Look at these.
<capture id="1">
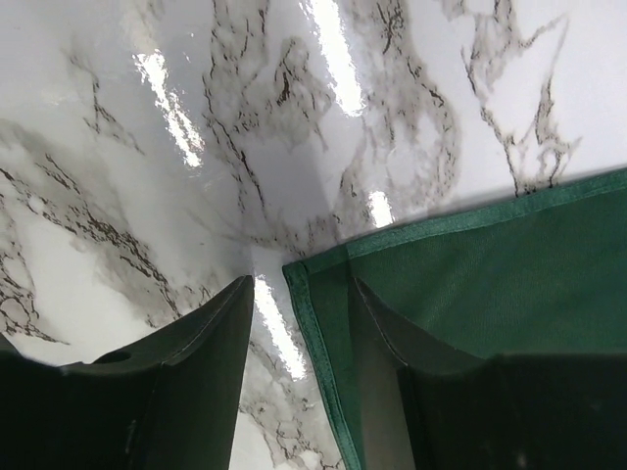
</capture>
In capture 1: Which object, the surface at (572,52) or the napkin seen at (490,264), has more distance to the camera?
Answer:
The napkin seen at (490,264)
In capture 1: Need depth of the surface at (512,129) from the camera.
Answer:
~0.139 m
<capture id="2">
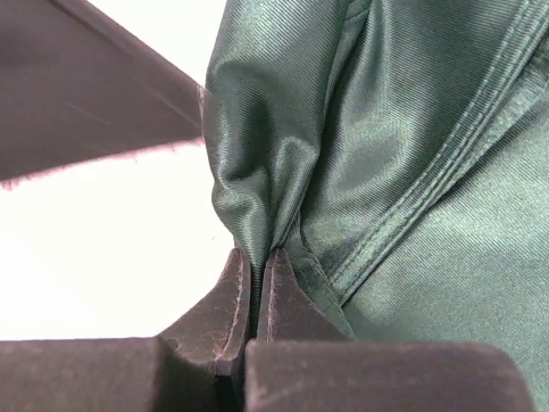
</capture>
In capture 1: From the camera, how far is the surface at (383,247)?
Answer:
~0.153 m
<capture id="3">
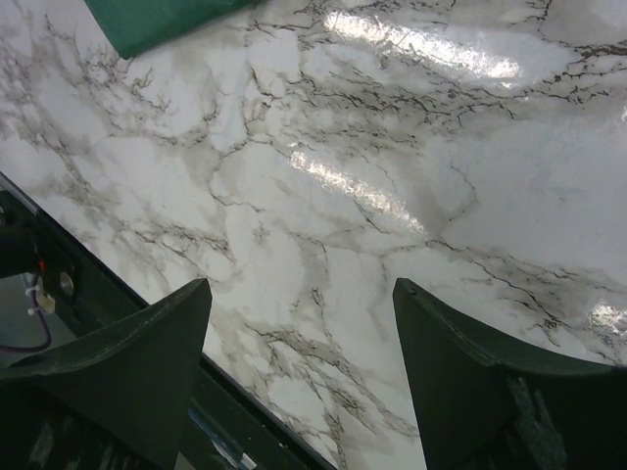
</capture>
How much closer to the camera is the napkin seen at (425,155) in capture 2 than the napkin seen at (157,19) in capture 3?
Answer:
0.153 m
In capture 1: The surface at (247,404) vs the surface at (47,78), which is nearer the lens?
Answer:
The surface at (47,78)
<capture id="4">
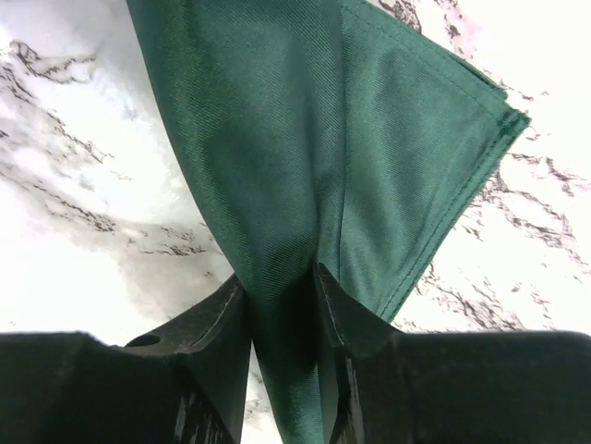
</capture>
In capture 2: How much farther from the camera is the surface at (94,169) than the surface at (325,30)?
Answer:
~0.089 m
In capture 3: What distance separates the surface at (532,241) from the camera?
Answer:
~0.184 m
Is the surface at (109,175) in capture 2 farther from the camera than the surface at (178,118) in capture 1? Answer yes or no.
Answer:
Yes
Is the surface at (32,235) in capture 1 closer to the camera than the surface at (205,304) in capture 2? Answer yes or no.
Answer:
No
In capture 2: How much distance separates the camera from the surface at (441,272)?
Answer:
~0.127 m
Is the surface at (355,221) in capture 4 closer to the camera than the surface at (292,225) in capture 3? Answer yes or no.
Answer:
Yes
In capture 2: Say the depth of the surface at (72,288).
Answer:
~0.214 m
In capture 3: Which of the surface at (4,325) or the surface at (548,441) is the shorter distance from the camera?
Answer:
The surface at (548,441)
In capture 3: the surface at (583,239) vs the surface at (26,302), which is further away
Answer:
The surface at (26,302)
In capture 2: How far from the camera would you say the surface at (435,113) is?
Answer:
~0.129 m
